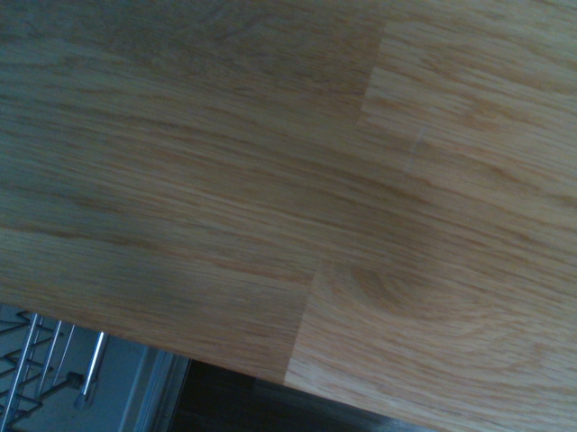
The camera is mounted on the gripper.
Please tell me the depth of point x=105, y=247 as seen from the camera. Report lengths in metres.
0.208 m.
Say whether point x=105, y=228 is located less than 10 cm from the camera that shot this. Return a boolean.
False
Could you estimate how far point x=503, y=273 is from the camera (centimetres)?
20.8 cm.
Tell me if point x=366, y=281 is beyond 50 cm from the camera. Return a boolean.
False
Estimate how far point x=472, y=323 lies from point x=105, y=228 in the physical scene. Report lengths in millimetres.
143 mm.
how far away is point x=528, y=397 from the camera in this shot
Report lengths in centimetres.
20.6 cm.
